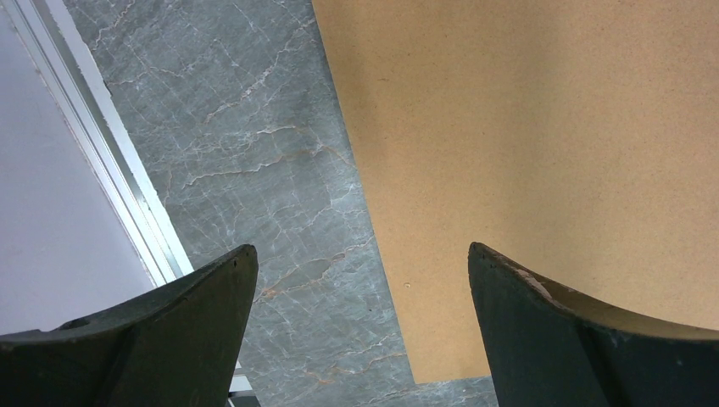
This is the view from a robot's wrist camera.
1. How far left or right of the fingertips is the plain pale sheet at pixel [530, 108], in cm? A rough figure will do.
10 cm to the right
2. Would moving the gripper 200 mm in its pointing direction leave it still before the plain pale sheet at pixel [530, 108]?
no
